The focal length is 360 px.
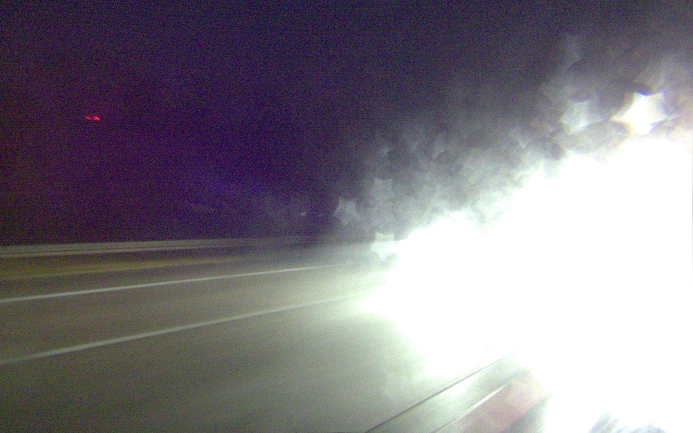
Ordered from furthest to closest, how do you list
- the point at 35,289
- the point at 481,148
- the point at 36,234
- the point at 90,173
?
the point at 481,148 > the point at 90,173 > the point at 36,234 > the point at 35,289

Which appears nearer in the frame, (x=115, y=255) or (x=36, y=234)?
(x=115, y=255)

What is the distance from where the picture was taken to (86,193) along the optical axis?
61.5 feet

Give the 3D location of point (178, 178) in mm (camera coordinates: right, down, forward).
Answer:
(-8984, -1820, 19648)

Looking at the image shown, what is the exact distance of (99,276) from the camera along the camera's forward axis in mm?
10149

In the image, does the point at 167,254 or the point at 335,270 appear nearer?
the point at 335,270

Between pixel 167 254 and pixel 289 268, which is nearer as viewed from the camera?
pixel 289 268

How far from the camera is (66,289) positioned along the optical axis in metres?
7.27

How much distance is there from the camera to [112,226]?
15131 mm

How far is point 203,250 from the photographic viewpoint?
14723mm

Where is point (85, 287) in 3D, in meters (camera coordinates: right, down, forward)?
(-5.42, 1.53, 7.56)

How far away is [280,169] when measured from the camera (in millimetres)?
24238

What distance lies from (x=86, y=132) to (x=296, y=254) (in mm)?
10945

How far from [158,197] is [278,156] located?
388 inches

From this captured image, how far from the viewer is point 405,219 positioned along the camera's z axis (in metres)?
29.5

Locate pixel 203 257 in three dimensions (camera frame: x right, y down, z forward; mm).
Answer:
(-4821, 1504, 12468)

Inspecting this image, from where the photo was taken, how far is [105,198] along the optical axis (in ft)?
63.5

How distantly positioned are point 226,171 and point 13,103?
9.61 metres

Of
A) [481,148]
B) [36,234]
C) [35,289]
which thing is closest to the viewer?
[35,289]

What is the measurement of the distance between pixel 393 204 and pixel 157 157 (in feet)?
61.0

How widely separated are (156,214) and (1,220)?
603 centimetres

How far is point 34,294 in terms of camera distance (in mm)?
6918

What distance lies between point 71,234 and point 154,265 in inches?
323
